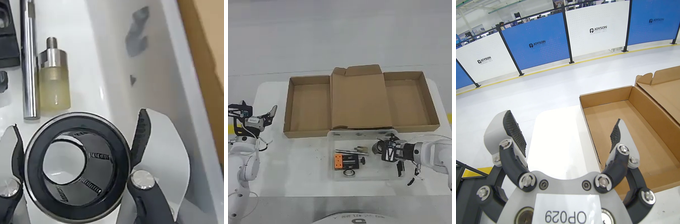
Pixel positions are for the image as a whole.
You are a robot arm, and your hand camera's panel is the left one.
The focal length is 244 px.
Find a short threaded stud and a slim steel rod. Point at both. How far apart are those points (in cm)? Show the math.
Short threaded stud: pixel (54, 77), depth ≈ 19.6 cm
Slim steel rod: pixel (29, 32), depth ≈ 21.1 cm
Gap in the image plane ≈ 4.9 cm
Depth gap = 21.1 − 19.6 = 1.5 cm
Total distance = √(gap in the image plane² + depth gap²) = √(4.9² + 1.5²) = 5.1 cm
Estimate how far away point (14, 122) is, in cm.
19.9
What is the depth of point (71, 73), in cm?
21.6
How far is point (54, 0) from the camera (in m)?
0.224
